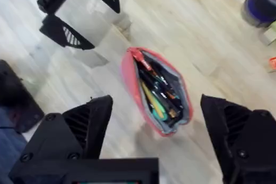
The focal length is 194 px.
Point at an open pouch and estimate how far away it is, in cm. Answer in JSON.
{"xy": [158, 94], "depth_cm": 46.6}
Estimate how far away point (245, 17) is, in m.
0.529
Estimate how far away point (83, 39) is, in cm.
40.7
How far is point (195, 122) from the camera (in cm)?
48.2
